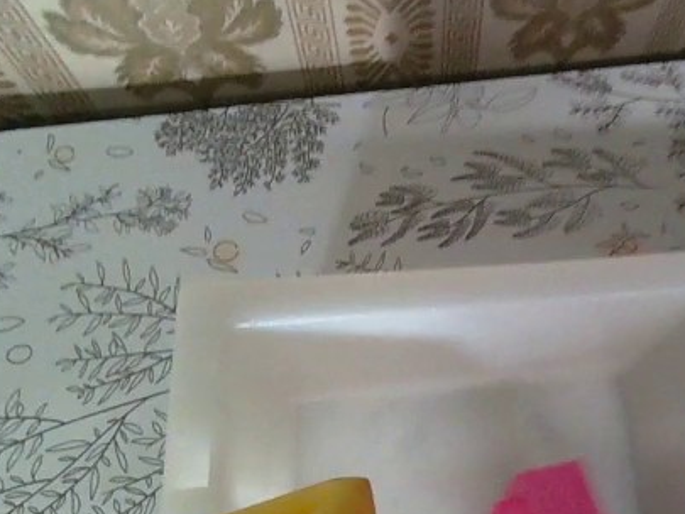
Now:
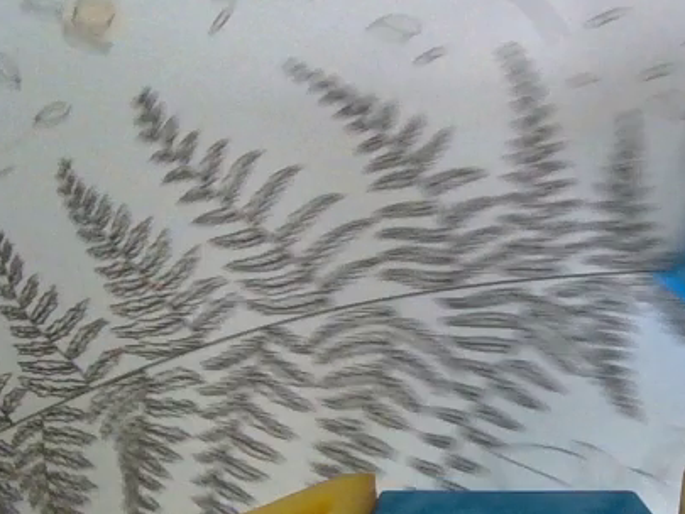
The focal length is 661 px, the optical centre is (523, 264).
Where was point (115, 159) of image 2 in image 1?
out of view
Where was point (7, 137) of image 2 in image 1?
out of view
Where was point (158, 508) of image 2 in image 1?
out of view
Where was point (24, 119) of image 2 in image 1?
out of view
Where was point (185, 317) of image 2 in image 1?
out of view
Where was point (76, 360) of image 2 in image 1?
out of view
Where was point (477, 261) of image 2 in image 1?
out of view
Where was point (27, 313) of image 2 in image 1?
out of view
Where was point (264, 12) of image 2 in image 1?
out of view
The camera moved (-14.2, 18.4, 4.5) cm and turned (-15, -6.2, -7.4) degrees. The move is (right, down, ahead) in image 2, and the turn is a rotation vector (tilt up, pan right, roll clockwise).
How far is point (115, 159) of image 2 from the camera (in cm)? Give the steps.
Same point in image 1: out of view, so can't triangulate
Estimated depth ≈ 12.6 cm
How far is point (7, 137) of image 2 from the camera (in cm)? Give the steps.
Same point in image 1: out of view, so can't triangulate
Estimated depth ≈ 12.5 cm
